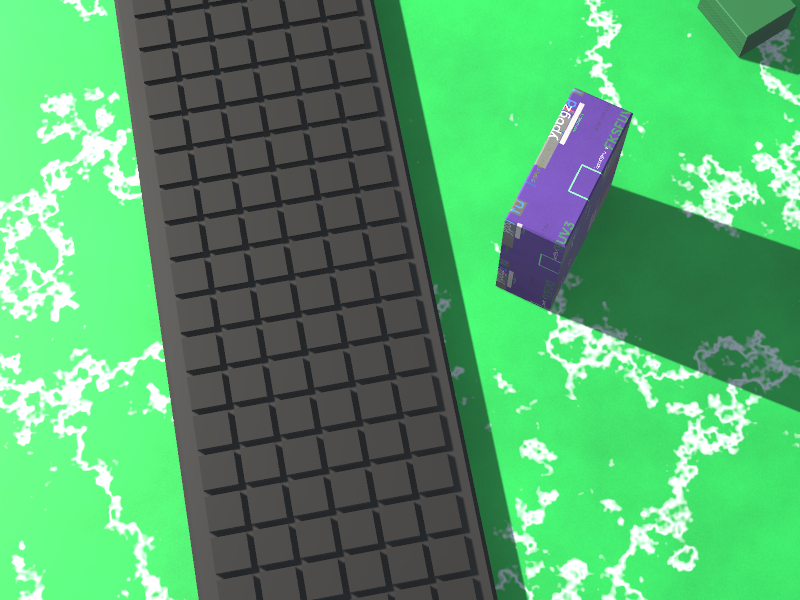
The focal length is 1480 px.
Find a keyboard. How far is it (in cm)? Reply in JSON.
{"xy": [297, 307], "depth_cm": 69.7}
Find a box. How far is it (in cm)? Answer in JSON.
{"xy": [561, 198], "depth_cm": 63.6}
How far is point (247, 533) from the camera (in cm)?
66.2
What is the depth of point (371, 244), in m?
0.70
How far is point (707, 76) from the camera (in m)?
0.75
